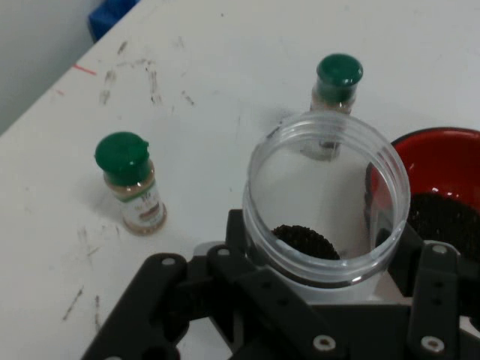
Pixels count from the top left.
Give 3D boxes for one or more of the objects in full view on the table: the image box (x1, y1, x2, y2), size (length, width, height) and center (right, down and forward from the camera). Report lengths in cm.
1. spice bottle: [94, 132, 166, 235], [3.6, 3.2, 9.8], [-8.2, 0.9, 35.9] cm

